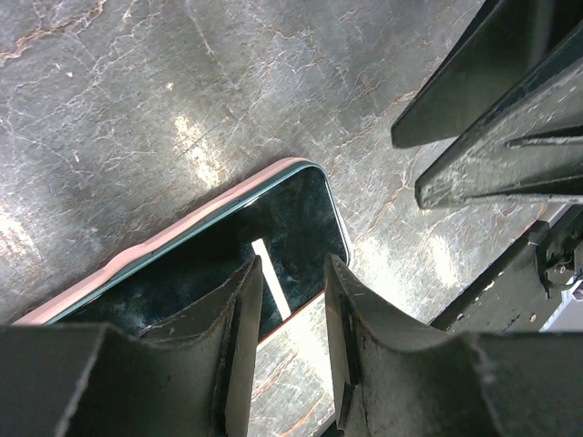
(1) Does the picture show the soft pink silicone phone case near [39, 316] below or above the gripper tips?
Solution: below
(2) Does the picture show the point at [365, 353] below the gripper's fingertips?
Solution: yes
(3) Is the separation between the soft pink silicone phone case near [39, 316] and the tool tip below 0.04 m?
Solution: no
